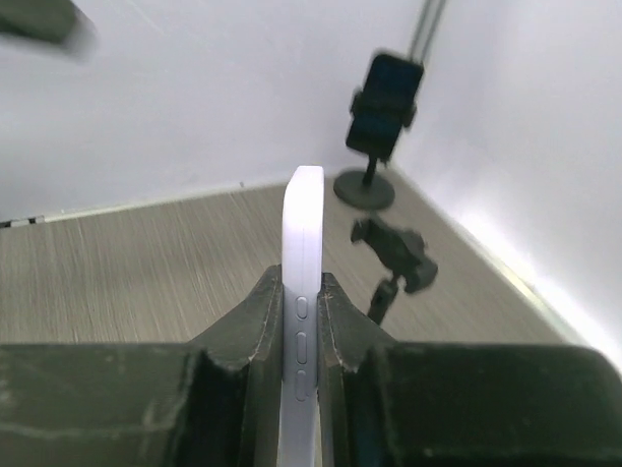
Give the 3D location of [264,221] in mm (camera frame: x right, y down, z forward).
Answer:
(-72, -19, 623)

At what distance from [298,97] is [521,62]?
1.136 ft

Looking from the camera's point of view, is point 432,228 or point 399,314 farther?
point 432,228

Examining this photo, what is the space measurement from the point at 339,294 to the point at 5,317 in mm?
475

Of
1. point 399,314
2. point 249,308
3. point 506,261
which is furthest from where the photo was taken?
point 506,261

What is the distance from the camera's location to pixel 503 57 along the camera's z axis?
0.599 meters

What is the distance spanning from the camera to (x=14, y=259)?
49.0 cm

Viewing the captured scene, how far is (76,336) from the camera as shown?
432 millimetres

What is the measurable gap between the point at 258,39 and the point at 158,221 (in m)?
0.307

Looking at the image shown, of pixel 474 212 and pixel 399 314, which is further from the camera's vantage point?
pixel 474 212

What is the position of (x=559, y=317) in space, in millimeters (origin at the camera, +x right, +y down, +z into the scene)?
(368, 125, 587)

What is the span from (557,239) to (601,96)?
0.668 feet

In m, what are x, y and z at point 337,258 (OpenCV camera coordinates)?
(0.040, 0.038, 0.589)

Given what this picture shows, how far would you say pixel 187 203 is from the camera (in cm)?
62.1

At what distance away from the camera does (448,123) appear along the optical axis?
0.717 meters

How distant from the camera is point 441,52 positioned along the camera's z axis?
693 mm

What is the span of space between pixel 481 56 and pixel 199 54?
0.435 metres

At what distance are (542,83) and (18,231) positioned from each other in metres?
0.747

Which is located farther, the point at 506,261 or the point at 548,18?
the point at 506,261

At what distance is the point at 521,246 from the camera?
0.644 meters

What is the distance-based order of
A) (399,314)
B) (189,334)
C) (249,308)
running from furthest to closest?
(399,314) > (189,334) > (249,308)

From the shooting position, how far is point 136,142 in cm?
60.9

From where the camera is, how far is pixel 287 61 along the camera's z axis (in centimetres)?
63.0
